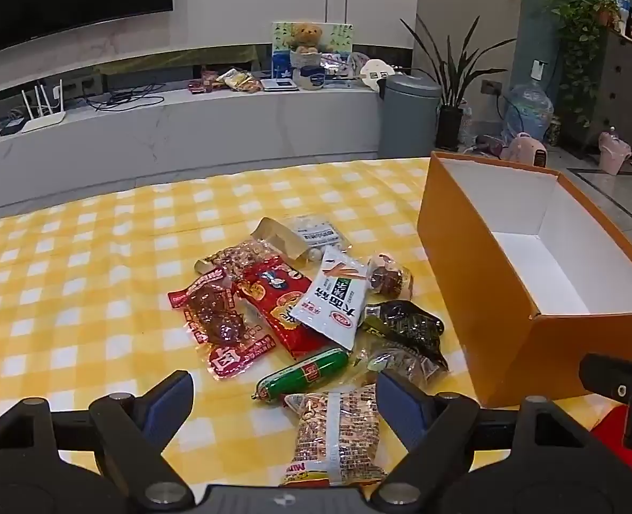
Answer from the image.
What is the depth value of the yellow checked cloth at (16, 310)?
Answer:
Roughly 14.2 inches from the viewpoint.
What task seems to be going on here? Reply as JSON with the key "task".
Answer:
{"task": "picking up packaged snacks from the table, probably to put them in the box"}
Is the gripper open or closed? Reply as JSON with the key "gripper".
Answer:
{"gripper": "open"}
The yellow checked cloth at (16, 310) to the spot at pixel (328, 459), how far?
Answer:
Just about 15.1 inches.
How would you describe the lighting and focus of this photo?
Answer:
Indoor lighting, fairly clear but slightly soft
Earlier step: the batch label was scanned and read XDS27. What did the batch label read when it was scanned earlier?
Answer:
XDS27
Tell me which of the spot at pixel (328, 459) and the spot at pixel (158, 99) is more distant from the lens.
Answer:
The spot at pixel (158, 99), I'd say.
